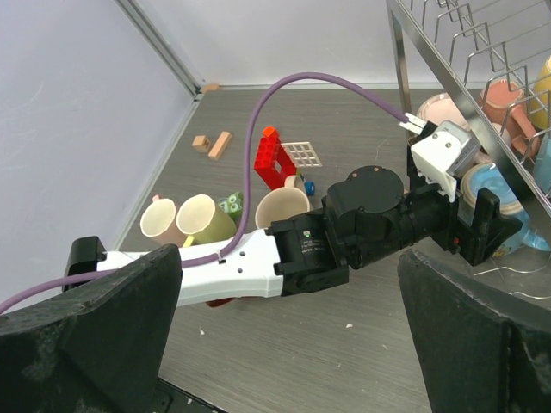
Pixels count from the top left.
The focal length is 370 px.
**Question:** What's the camera's distance to the surface at [309, 173] (inches)? Leave out the unit.
**Answer:** 30.8

**Question:** Work out how far the surface at [201, 207] is from the camera's viewpoint. (in inches) Leave out the unit.
**Answer:** 27.7

**Question:** Taking depth into account, what's the distance between the surface at [129, 153] and the surface at [440, 280] (inches)? Leave out the unit.
**Answer:** 39.4

